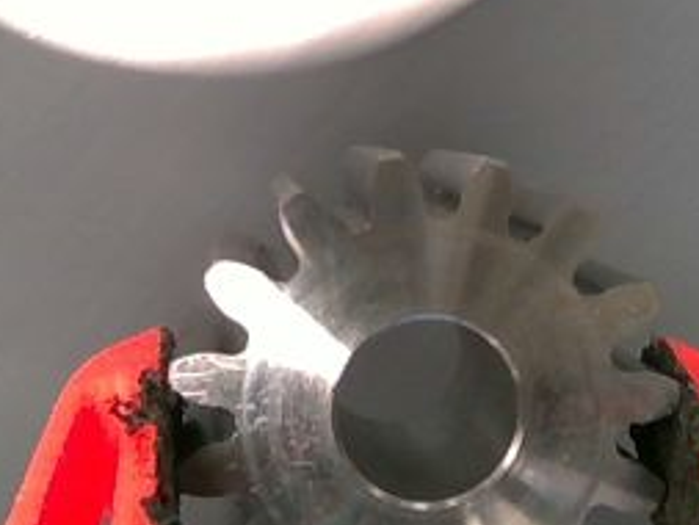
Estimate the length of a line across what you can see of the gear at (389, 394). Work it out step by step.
Real size: about 3.6 cm
Edges: (205, 282), (587, 514)
Size in the image = sqrt((587 - 205)^2 + (514 - 282)^2) = 447 px
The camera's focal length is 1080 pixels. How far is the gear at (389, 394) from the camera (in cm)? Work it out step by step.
Depth = focal length * real size / size in the image = 1080 * 3.6 / 447 = 8.7 cm
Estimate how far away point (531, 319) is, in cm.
8.7
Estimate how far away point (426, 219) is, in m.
0.090
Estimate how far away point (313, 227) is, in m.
0.089
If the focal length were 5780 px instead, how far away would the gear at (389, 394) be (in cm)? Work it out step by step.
Depth = focal length * real size / size in the image = 5780 * 3.6 / 447 = 46.6 cm
